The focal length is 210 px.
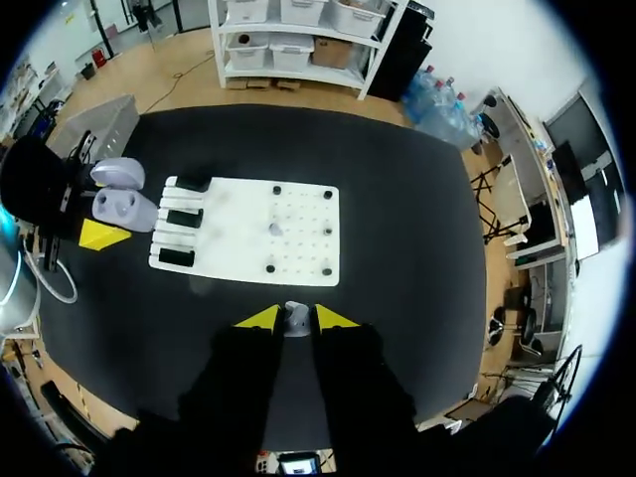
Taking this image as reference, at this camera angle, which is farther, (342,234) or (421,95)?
(421,95)

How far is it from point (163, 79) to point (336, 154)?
2.271 metres

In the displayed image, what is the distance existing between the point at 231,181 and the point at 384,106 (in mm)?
1750

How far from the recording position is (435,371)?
28.4 cm

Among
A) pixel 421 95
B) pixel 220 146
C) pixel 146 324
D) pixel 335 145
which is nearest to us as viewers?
pixel 146 324

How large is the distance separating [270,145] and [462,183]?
0.461 metres

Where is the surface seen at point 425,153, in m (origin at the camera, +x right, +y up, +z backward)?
(0.281, 0.183, -0.408)

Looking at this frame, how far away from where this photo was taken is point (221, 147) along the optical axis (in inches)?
13.35

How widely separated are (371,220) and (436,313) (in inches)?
8.64

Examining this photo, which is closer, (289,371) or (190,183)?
(289,371)

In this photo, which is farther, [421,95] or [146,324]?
[421,95]

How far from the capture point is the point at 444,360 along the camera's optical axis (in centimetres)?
29.1

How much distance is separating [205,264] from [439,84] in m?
1.873

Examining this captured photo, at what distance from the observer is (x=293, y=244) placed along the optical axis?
305 millimetres

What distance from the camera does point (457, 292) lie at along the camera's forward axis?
33.1 cm

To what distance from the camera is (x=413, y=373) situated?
28.0 cm

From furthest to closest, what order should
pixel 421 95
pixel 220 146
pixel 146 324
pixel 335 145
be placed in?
1. pixel 421 95
2. pixel 335 145
3. pixel 220 146
4. pixel 146 324

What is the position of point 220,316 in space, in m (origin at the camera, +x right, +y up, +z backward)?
(-0.123, -0.122, -0.268)

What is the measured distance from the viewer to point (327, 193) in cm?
32.7

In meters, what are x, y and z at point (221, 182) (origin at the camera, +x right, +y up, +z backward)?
(-0.136, 0.080, -0.314)

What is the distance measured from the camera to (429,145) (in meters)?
0.420

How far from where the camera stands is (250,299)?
28.2 cm

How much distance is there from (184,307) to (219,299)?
60 mm
